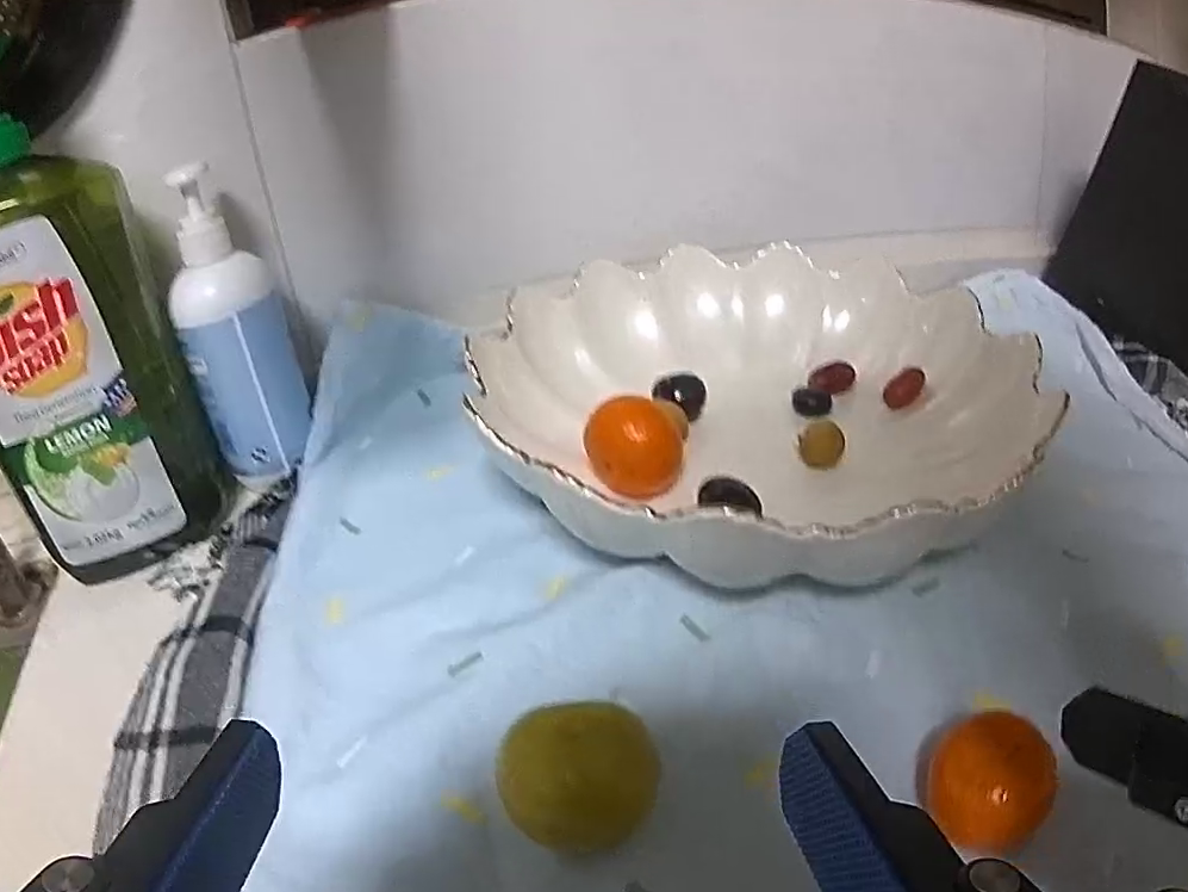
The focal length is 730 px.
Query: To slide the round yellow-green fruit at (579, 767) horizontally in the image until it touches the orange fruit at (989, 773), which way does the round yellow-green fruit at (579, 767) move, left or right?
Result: Right.
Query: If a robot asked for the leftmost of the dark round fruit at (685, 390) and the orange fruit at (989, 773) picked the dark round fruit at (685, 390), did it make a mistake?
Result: No.
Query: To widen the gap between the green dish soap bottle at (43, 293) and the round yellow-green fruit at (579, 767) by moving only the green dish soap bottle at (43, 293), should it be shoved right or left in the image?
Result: Left.
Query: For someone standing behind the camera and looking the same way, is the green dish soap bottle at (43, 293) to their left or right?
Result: Left.
